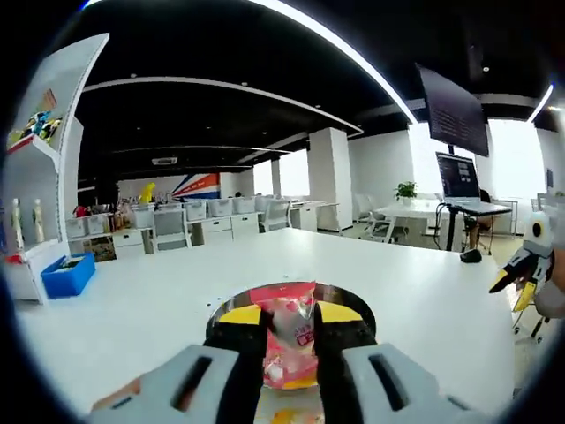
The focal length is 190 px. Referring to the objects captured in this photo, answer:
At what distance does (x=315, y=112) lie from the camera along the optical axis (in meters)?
3.499

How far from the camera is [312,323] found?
0.304 feet

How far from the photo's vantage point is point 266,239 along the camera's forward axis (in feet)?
3.236

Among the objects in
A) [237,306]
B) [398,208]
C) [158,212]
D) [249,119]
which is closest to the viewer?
[237,306]

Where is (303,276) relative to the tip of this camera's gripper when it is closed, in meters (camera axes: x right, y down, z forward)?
(0.042, 0.124, 0.386)

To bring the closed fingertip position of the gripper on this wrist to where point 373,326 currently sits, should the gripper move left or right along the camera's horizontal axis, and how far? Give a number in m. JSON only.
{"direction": "right", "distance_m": 0.096}

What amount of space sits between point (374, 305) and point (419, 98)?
4.068m

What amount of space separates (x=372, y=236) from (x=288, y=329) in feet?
8.122

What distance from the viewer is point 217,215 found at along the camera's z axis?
225.5 cm

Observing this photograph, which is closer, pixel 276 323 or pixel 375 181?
pixel 276 323

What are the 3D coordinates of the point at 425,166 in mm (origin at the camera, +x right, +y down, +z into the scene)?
(3216, -1147, 3441)

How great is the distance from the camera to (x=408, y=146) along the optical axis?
12.132 feet

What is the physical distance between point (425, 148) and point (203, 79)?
467.8 centimetres

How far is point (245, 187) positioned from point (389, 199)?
14.270 ft

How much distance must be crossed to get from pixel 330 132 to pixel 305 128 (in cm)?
67.2

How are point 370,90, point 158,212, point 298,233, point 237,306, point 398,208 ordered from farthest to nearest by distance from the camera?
point 370,90
point 398,208
point 158,212
point 298,233
point 237,306

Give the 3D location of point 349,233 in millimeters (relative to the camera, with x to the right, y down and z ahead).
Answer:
(1272, 397, 3810)

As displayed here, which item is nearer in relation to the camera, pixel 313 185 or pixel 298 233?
pixel 298 233

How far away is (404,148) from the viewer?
3.789m

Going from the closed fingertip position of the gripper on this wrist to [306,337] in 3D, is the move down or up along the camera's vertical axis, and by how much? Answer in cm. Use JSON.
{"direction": "down", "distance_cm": 2.0}

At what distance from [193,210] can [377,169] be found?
4.408m

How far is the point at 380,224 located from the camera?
7.840ft

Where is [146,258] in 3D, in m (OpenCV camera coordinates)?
(-0.674, 0.204, 0.667)

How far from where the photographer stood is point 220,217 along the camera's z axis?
2222mm

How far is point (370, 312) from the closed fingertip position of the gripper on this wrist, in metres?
0.139

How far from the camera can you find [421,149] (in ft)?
11.282

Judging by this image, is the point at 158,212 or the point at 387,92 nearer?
the point at 158,212
